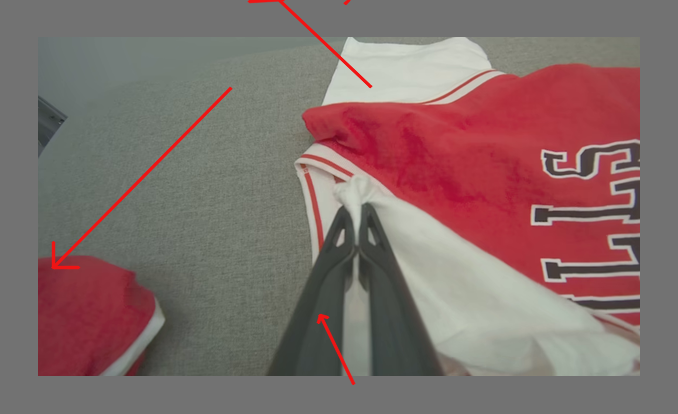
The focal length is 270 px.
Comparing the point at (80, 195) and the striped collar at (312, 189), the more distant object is the point at (80, 195).
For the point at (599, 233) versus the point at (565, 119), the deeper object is the point at (565, 119).
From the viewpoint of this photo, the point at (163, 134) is 9.2 in away.
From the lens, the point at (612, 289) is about 5.2 in away.
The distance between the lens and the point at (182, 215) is 7.5 in.
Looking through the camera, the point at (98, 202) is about 8.3 in away.
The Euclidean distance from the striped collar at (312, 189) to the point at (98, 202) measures 7.0 in.
